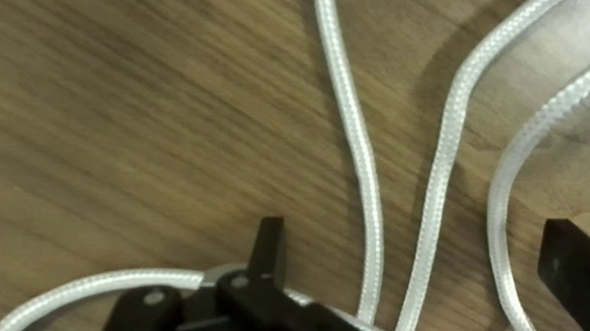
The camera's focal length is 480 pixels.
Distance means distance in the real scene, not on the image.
As the crow flies, the point at (405, 45) to the point at (585, 188) is 0.084 m.
From the lens, the point at (474, 82) is about 0.150 m away.
Measured in 3D, the distance from the point at (51, 190) to the point at (133, 189) is 0.025 m.
The point at (585, 188) sits 0.165 m from the camera.
Looking through the camera, the point at (560, 267) is about 0.142 m away.
In this image, the depth of the point at (133, 189) is roughly 0.159 m.
From the lens, the point at (51, 190) is about 0.158 m away.
